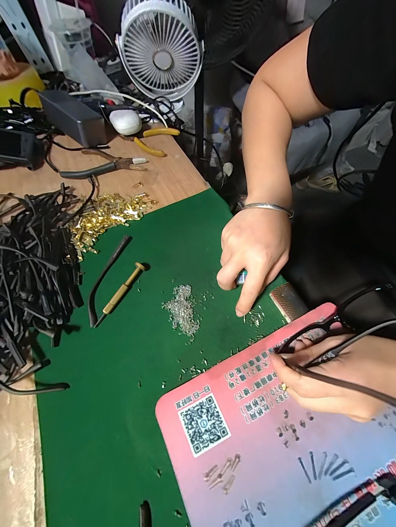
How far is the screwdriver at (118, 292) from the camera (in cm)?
24.9
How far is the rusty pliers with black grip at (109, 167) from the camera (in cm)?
36.7
